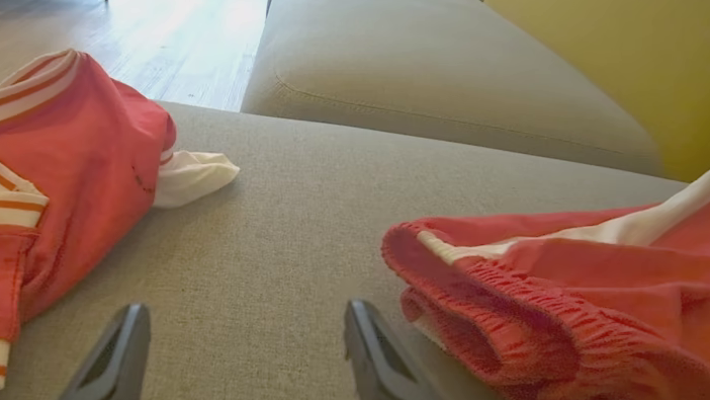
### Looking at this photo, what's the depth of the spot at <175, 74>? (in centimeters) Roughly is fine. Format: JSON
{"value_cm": 155}

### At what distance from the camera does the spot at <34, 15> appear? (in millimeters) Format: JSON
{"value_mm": 1753}

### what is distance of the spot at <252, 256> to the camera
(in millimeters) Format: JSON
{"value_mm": 262}

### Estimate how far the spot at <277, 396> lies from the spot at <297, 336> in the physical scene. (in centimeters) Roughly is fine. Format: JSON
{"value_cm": 3}

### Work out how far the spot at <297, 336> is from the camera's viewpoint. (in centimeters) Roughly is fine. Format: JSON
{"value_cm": 22}

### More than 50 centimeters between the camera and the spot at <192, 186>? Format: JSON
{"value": false}

